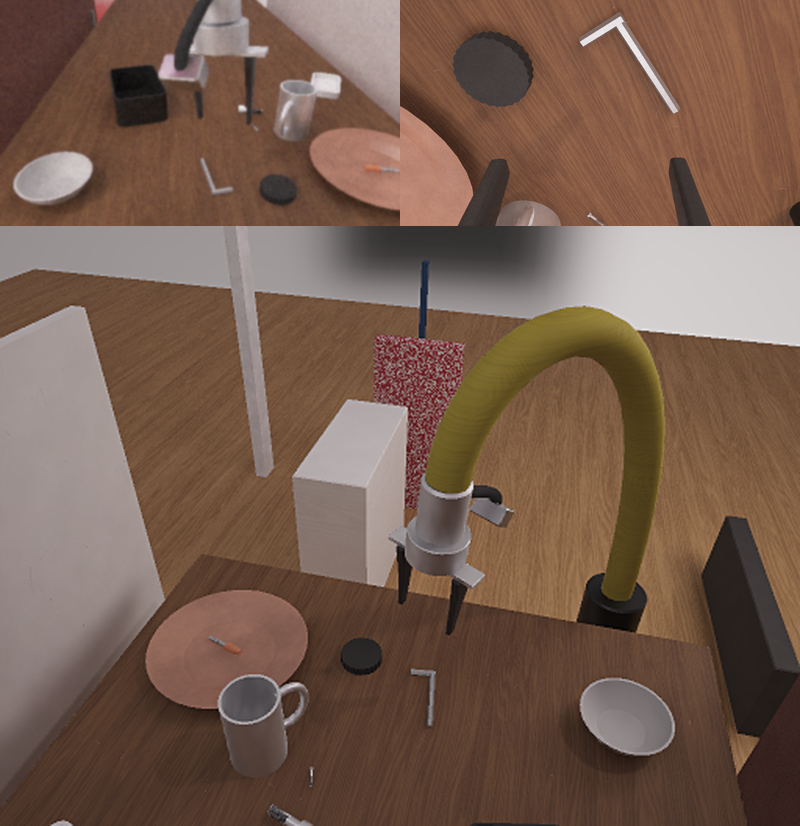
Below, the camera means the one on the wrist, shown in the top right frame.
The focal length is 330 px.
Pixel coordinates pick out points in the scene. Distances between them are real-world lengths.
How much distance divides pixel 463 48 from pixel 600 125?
0.117 m

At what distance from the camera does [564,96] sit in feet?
0.852

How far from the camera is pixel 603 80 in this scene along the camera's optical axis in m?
0.248

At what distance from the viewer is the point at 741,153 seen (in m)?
0.274

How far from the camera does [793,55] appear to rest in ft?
0.731

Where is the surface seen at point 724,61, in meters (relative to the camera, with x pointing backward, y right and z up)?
(-0.230, 0.086, 0.036)

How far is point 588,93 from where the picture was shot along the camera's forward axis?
0.840 ft

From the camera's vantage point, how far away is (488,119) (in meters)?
0.281

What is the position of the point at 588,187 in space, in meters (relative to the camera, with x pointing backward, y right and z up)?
(-0.315, -0.011, -0.071)

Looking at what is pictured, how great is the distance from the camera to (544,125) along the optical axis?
27.8cm

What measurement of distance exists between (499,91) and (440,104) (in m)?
0.066

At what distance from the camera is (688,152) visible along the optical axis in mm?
279

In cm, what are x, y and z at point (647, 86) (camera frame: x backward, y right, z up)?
(-24.7, 3.5, 2.0)

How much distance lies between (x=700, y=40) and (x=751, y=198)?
0.166m

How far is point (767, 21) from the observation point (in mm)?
212

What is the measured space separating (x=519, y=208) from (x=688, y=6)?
241mm
